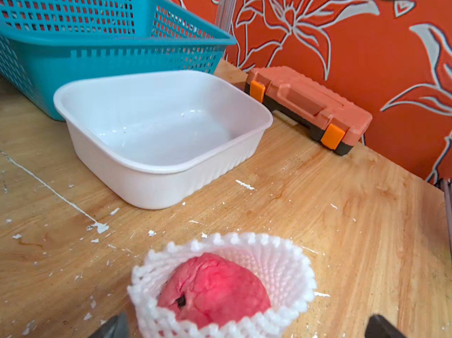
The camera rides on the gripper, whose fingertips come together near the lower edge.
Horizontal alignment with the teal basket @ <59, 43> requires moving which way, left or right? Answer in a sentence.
The side of the gripper that the teal basket @ <59, 43> is on is the left.

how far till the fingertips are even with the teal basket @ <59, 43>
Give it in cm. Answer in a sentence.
The approach depth from the fingertips to the teal basket @ <59, 43> is about 19.2 centimetres.

